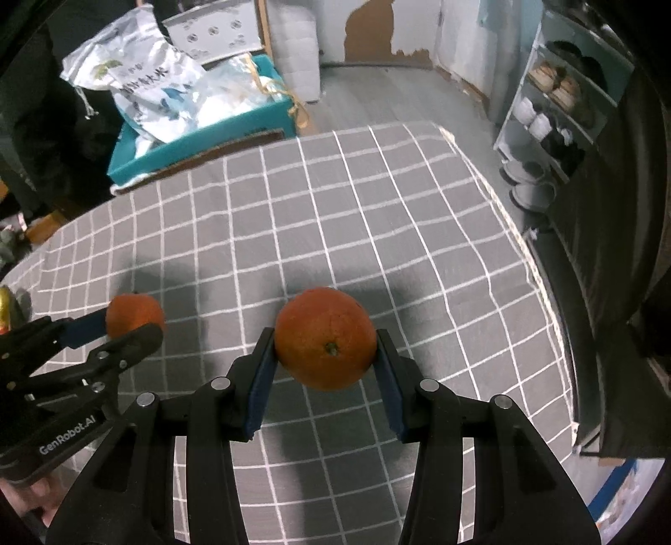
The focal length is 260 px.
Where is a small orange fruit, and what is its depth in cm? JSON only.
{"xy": [325, 333], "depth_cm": 9.2}
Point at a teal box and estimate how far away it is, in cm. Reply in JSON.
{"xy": [273, 116], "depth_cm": 35.9}
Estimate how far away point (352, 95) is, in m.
0.99
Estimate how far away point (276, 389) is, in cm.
17.6
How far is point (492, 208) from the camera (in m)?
0.20
